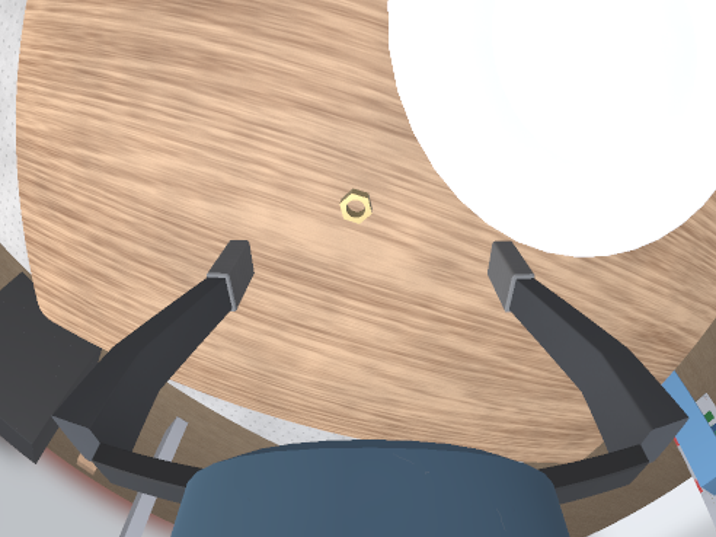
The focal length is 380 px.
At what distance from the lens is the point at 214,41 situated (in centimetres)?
16.7

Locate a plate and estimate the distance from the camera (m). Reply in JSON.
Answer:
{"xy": [572, 44], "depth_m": 0.149}

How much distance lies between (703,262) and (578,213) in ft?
0.51

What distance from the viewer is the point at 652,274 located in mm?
223

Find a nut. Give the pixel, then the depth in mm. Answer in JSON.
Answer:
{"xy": [355, 214], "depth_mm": 211}

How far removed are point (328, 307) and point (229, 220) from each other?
0.09 metres

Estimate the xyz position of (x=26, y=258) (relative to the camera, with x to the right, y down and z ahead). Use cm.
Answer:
(-31.7, 0.0, 26.5)

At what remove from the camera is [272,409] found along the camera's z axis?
0.32 metres

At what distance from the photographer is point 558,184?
0.19m

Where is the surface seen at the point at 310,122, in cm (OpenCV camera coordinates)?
(-2.6, -7.7, 18.9)

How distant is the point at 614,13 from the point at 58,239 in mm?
419

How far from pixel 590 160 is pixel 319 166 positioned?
0.16 metres

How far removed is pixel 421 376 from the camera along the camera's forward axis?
0.932 ft

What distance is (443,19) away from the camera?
146 mm

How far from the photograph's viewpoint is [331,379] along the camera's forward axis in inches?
11.51

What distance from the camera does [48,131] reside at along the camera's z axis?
197mm
